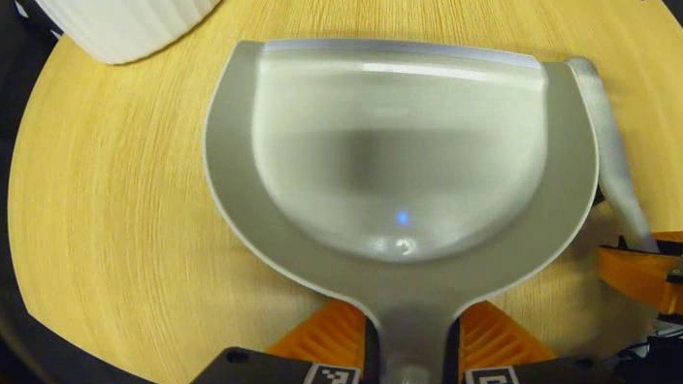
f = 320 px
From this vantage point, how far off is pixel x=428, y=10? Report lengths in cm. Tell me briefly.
From the lens, pixel x=428, y=10 is about 20.0 cm away.
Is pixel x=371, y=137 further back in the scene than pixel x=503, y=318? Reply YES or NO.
YES
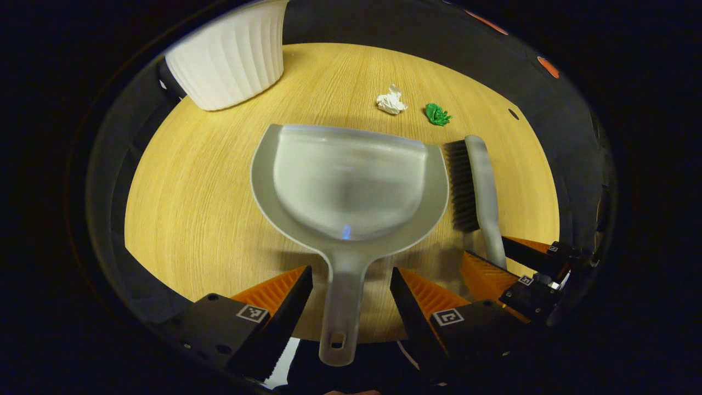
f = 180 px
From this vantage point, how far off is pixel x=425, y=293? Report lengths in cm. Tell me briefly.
From the lens, pixel x=425, y=293 is about 9.5 cm away.
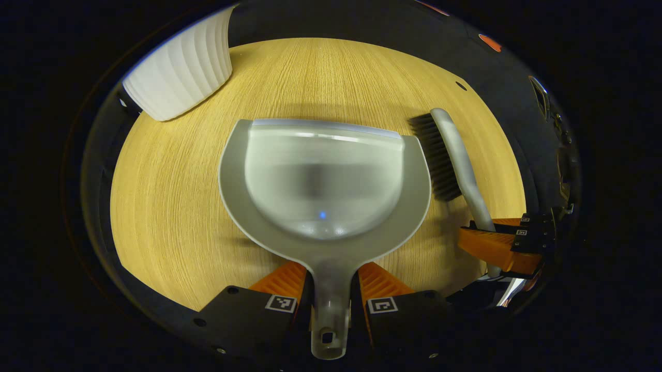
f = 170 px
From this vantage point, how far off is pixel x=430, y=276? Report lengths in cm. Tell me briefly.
From the lens, pixel x=430, y=276 is about 13.3 cm away.
